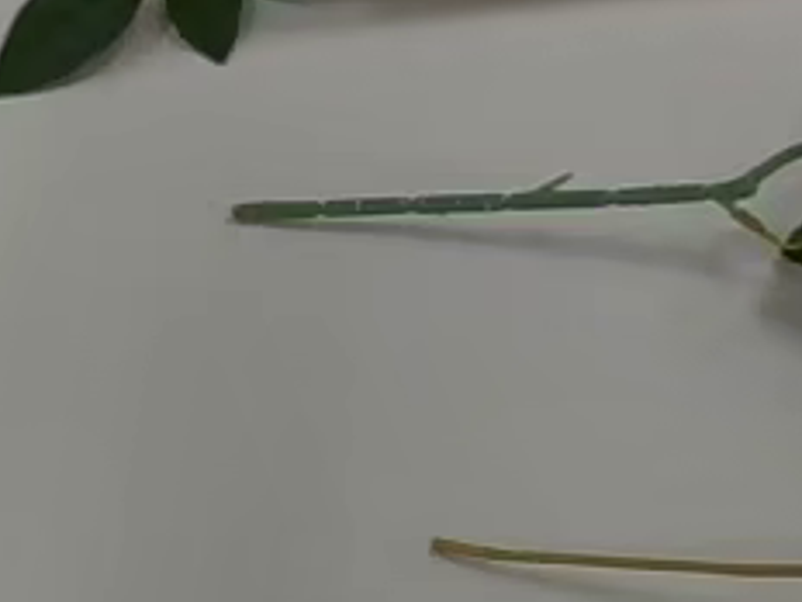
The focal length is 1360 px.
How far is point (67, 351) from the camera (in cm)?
44.6
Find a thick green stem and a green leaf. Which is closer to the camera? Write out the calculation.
Thick green stem: at (561, 195), depth ≈ 45.4 cm
Green leaf: at (63, 25), depth ≈ 54.5 cm
Compare the depths: 45.4 < 54.5
Answer: thick green stem
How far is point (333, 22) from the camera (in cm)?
54.0
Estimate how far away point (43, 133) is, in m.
0.522
